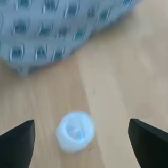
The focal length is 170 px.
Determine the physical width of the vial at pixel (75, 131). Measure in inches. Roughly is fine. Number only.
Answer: 2
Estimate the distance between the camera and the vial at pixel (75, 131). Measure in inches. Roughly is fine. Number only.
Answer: 8
